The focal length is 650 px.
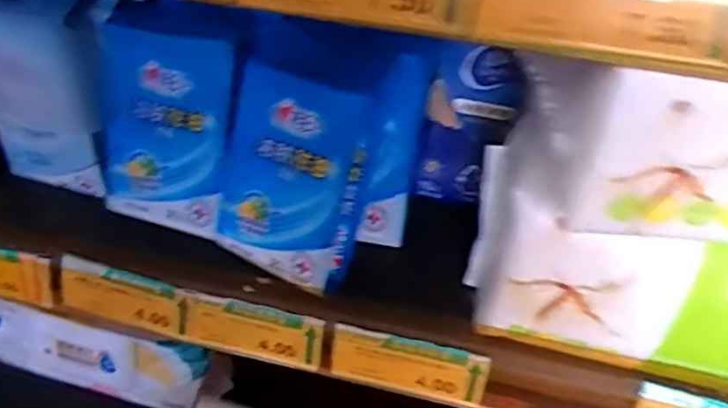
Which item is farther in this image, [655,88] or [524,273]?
[524,273]

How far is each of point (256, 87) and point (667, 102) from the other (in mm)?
226

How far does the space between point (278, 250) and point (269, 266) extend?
0.011m

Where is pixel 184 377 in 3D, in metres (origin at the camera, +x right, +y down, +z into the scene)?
(-0.166, 0.160, 0.596)

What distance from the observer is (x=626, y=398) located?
0.354m

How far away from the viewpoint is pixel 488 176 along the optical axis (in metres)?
0.337

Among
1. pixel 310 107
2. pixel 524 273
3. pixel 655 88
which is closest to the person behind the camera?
pixel 655 88

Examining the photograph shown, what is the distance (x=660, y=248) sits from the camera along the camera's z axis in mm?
289

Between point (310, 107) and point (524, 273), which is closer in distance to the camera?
point (524, 273)

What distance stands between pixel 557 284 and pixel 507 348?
0.202 ft

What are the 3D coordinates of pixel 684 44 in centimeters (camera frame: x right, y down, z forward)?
(11.0, -5.4, 22.4)

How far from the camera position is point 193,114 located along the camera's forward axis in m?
0.389

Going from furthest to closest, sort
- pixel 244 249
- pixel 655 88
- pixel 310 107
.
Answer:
pixel 244 249
pixel 310 107
pixel 655 88

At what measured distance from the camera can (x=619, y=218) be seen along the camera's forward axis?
27.0 centimetres

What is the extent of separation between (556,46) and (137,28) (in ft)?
0.832

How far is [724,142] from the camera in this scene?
243 millimetres

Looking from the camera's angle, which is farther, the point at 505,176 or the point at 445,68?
the point at 445,68

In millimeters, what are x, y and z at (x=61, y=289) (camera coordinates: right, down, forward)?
(-192, 54, 409)

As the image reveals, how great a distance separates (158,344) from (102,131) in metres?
0.241

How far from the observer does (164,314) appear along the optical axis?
395 millimetres

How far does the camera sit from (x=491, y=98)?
0.437m

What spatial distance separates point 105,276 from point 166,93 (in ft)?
0.385

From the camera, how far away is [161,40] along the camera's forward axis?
38.2cm
